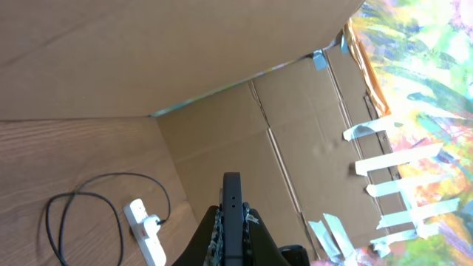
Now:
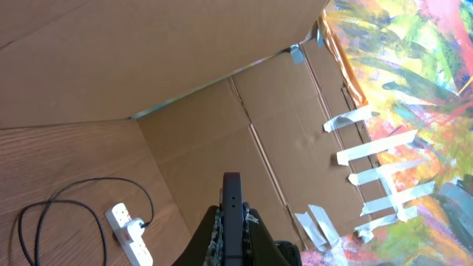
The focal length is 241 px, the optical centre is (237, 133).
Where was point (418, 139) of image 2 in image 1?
[443, 153]
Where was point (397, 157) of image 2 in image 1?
[419, 170]
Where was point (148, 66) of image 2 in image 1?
[176, 66]
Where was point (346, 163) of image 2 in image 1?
[364, 173]
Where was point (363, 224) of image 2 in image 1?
[380, 238]
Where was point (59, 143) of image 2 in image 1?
[84, 137]
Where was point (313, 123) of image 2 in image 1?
[333, 130]
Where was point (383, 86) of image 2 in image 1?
[408, 97]
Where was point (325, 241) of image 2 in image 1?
[339, 253]
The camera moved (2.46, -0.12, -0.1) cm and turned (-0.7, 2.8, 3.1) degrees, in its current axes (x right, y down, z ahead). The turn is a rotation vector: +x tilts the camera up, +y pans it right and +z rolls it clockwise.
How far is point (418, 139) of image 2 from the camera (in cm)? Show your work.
Match in image 1: (443, 153)
Lens distortion: small
Corrected for the turn = (443, 153) rotated by (0.7, -2.8, -3.1) degrees = (424, 139)
Disparity in x = 424 - 418 = 6 px, too small to triangulate
Estimated depth: about 95.8 cm
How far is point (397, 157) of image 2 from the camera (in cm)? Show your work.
Match in image 1: (419, 170)
Lens distortion: small
Corrected for the turn = (419, 170) rotated by (0.7, -2.8, -3.1) degrees = (402, 157)
Disparity in x = 402 - 397 = 5 px, too small to triangulate
Estimated depth: about 96.8 cm
